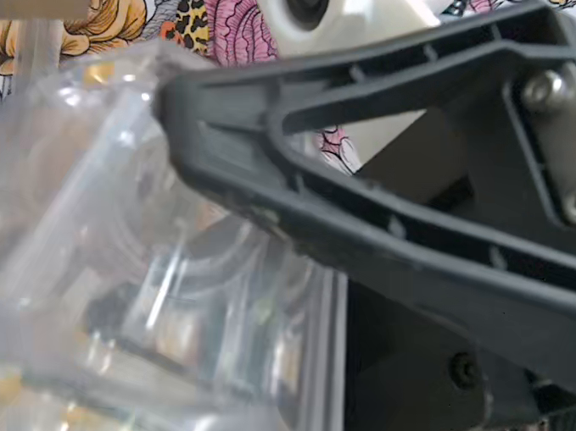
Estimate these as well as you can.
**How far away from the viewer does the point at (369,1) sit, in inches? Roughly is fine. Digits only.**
6

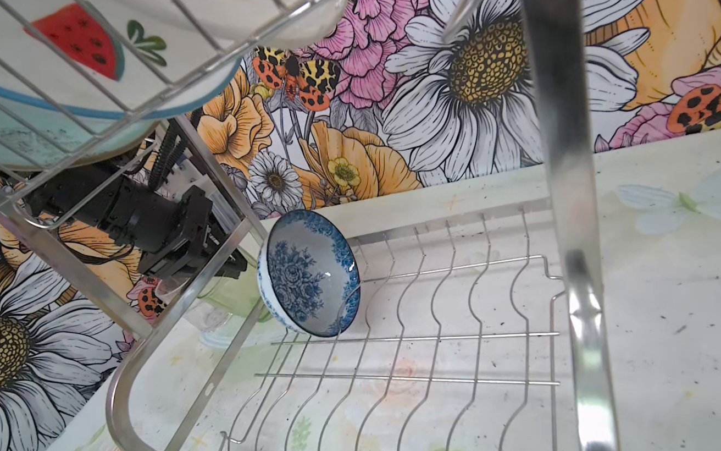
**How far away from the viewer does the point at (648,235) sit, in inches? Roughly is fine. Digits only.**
13

